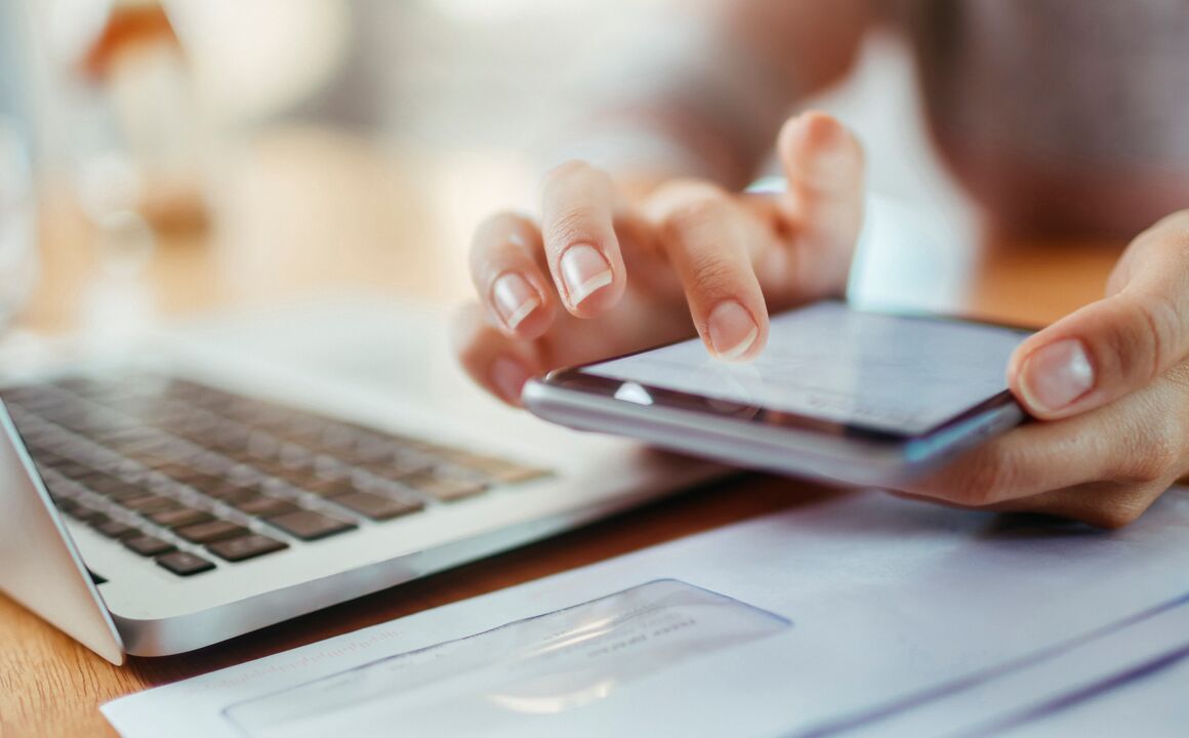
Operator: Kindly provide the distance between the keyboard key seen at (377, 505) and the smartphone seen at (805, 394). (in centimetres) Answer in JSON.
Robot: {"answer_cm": 9.6}
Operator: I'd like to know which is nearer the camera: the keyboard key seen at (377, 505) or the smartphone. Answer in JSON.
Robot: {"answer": "smartphone"}
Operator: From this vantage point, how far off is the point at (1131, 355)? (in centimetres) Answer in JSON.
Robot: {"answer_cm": 29.6}
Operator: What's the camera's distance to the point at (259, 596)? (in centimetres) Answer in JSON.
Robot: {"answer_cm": 30.3}
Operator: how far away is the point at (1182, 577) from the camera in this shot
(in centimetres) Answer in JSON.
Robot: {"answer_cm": 30.5}
